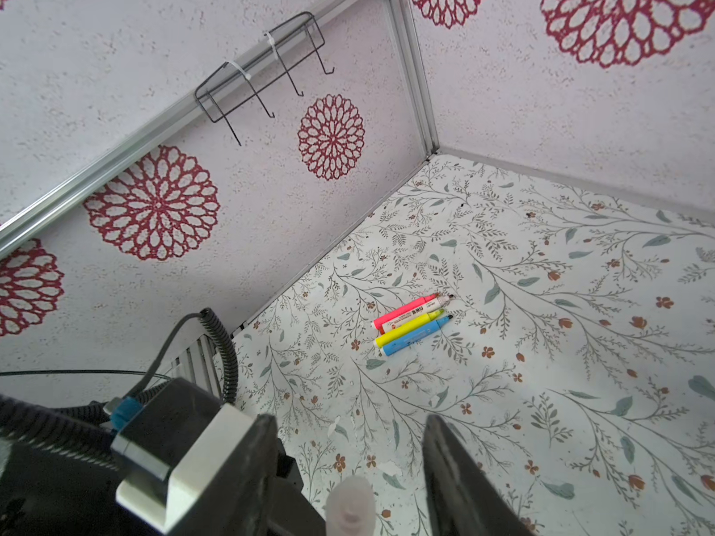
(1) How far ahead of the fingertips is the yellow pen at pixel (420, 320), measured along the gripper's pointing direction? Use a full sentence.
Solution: Projected onto the approach axis, the distance from the fingertips to the yellow pen at pixel (420, 320) comes to 0.324 m.
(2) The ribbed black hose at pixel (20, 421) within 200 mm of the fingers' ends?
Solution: Yes.
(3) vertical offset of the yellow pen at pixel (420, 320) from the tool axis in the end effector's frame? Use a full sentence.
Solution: The gripper's vertical error to the yellow pen at pixel (420, 320), expressed in its own frame, is 0.208 m down.
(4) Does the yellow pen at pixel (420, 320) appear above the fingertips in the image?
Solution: Yes.
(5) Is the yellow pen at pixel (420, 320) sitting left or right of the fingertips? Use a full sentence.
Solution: Compared with the jaws, the yellow pen at pixel (420, 320) is off to the right.
